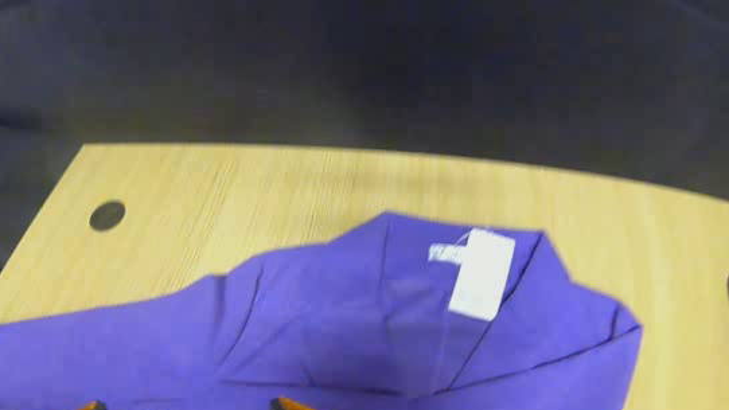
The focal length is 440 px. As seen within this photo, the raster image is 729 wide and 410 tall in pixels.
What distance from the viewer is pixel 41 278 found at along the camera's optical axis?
437 millimetres

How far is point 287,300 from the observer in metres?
0.403

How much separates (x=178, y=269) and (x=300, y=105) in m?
0.251

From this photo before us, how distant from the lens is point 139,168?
562mm

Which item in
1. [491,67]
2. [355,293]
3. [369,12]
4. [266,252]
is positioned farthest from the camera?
[266,252]

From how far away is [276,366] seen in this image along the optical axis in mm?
355

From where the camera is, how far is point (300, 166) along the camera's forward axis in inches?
21.69

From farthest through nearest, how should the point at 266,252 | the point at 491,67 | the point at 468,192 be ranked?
the point at 468,192 > the point at 266,252 > the point at 491,67

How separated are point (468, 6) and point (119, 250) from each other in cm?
48.9

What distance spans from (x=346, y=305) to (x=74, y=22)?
0.414 metres

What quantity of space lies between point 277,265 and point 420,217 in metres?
0.171

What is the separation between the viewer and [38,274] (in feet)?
1.448

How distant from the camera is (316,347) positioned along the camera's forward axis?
36.7cm

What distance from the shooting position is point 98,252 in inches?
18.37

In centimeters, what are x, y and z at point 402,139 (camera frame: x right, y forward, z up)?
(4.9, 50.7, 8.5)

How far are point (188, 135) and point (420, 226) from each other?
13.11 inches

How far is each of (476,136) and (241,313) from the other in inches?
13.10

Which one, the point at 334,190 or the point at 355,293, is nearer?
the point at 355,293

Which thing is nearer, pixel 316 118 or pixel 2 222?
pixel 316 118

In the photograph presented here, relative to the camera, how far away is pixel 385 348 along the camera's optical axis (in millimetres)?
373

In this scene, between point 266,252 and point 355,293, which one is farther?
point 266,252

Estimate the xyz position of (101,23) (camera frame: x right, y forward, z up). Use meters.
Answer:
(-0.230, 0.331, 0.211)

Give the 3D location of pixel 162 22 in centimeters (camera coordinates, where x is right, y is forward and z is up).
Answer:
(-16.6, 33.8, 19.8)
